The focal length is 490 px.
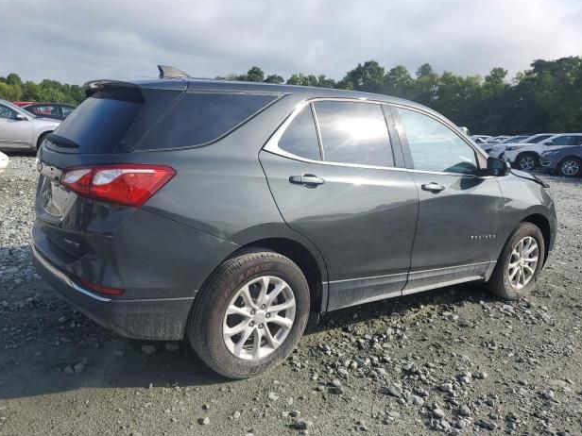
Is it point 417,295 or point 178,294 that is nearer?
point 178,294

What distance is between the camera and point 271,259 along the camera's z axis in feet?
9.34

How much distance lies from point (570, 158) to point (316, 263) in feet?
56.2

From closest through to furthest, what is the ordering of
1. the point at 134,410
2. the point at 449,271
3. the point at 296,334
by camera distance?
1. the point at 134,410
2. the point at 296,334
3. the point at 449,271

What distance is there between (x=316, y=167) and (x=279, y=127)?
1.13 feet

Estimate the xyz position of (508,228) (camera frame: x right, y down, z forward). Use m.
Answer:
(1.93, 0.10, 4.30)

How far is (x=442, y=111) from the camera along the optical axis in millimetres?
71380

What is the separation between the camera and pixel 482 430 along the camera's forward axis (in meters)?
2.62

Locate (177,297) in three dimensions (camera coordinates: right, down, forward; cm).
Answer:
(-62, 43, 264)

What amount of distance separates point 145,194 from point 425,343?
2320 millimetres

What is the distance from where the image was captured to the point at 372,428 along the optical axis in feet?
8.48

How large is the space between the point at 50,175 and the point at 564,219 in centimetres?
866

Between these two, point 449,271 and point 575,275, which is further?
point 575,275

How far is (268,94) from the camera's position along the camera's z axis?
307 cm

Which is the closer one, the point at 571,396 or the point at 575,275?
the point at 571,396

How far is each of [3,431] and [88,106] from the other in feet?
6.32

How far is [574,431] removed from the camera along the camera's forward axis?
263 centimetres

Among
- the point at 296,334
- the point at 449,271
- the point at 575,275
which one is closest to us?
the point at 296,334

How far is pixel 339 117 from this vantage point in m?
3.35

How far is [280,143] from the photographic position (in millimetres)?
2987

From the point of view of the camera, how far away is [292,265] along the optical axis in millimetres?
2957

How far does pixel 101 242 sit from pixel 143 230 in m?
0.22

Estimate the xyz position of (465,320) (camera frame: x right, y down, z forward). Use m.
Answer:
(1.46, 0.86, 4.05)
